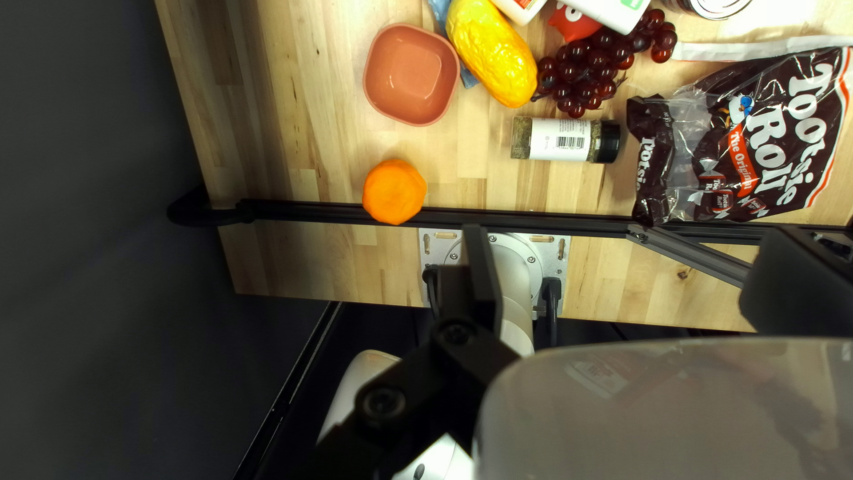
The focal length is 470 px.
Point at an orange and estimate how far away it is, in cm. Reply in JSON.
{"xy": [395, 184], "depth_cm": 51.7}
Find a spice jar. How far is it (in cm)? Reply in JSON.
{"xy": [549, 139], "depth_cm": 47.3}
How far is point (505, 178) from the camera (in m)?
0.55
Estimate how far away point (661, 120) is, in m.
0.45
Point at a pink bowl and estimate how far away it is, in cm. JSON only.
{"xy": [413, 60], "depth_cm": 48.9}
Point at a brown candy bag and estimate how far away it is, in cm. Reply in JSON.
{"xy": [739, 137], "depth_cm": 44.6}
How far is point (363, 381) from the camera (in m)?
0.35
